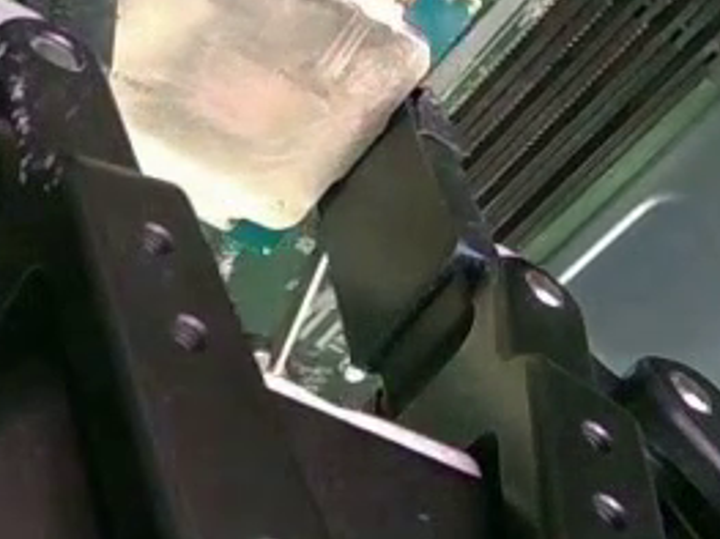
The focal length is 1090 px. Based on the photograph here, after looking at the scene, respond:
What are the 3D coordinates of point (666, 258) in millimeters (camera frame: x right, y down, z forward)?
(65, -3, 250)

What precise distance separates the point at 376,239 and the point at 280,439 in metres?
0.072

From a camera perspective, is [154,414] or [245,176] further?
[245,176]

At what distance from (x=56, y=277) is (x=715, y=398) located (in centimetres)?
7.3

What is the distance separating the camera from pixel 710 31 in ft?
0.778

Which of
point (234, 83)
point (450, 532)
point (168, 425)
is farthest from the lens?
point (234, 83)

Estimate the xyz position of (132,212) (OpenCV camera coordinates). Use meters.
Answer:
(-0.018, -0.005, 0.086)

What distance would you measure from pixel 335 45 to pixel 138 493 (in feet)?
0.283

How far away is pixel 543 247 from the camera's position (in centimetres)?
27.1

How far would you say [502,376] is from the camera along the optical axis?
4.26 inches

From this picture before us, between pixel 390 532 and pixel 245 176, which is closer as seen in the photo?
pixel 390 532

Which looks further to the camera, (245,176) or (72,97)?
(245,176)

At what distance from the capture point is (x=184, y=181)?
0.503 feet

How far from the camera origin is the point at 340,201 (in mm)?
156

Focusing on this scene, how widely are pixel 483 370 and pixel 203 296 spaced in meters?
0.038

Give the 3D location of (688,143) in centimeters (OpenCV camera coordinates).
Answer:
(7.2, -2.9, 25.5)

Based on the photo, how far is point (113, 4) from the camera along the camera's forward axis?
4.93 inches

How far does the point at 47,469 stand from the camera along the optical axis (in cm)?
7.0

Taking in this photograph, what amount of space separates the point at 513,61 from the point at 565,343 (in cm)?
12.8

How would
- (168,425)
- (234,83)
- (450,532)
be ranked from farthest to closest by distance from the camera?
(234,83)
(450,532)
(168,425)

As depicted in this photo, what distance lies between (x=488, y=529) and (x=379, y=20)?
7.0 cm

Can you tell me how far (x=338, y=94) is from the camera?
0.479ft

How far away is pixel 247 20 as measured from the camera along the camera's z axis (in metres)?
0.137
